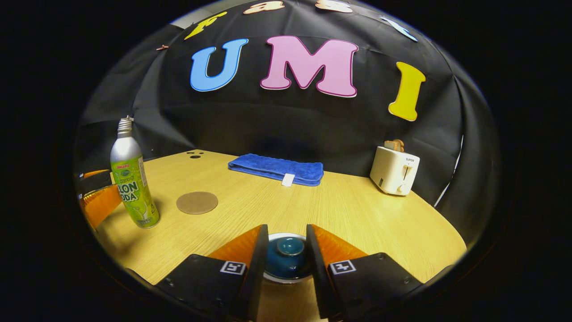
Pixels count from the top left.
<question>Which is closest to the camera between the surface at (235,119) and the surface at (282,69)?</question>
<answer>surface at (282,69)</answer>
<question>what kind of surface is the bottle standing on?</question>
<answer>a light wood tabletop</answer>
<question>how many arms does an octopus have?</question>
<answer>eight</answer>
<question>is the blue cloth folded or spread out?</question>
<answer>The blue cloth is folded.</answer>
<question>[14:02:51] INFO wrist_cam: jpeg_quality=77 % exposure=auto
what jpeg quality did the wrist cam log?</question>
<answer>77 %</answer>
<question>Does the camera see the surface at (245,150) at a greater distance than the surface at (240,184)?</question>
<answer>yes</answer>
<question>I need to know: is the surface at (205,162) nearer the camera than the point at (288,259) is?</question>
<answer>no</answer>
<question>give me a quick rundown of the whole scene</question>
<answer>A gripper is reaching over a light wood table with a blue-green round item between its fingers. On the table are a green and silver bottle, a round brown coaster, a folded blue cloth and a white toaster. Behind it is a black cloth backdrop with colorful letters on it.</answer>
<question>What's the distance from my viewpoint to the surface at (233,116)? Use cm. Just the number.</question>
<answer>61.0</answer>
